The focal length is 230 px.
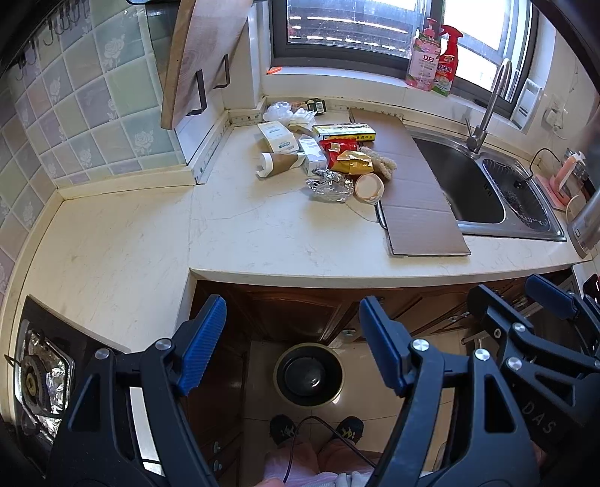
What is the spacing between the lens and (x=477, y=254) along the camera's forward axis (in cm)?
36.7

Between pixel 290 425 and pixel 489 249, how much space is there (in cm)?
94.8

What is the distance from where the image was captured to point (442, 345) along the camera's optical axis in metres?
0.910

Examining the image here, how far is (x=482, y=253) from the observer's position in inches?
14.50

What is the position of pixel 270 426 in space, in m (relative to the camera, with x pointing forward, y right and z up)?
(0.742, -0.113, -0.790)

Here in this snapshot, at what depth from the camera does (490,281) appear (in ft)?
1.186

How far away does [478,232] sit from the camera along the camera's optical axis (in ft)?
1.293

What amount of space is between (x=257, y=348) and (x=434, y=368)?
3.336 ft

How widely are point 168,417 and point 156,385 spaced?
0.049ft

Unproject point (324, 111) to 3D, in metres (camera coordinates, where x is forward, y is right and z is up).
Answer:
(0.672, 0.088, 0.425)

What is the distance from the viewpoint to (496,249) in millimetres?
375

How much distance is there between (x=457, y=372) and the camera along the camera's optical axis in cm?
6.3

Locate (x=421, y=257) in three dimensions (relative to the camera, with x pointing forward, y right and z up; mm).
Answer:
(363, 217, -28)

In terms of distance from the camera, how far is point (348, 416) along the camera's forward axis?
768mm

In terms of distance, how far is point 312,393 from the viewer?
0.789 meters
